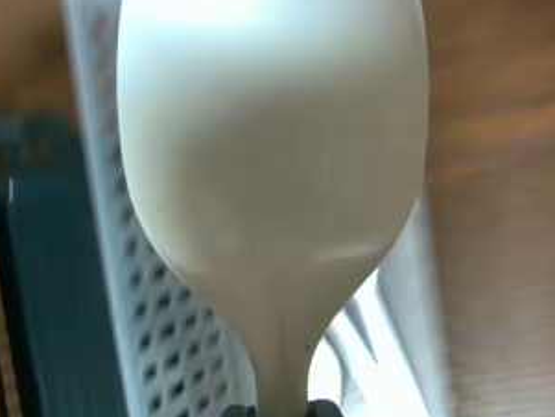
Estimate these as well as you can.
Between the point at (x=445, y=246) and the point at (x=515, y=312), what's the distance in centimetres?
4.4 cm.
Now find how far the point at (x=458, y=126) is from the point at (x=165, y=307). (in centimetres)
15.8 cm.
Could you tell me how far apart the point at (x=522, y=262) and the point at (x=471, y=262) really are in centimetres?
2.3 cm.
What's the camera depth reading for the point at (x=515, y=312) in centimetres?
27.5 cm.
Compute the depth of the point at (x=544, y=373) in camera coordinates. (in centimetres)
27.2 cm.
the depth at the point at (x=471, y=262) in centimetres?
28.1 cm.
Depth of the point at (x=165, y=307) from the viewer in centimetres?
26.7 cm.
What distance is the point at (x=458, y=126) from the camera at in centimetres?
28.1 cm.
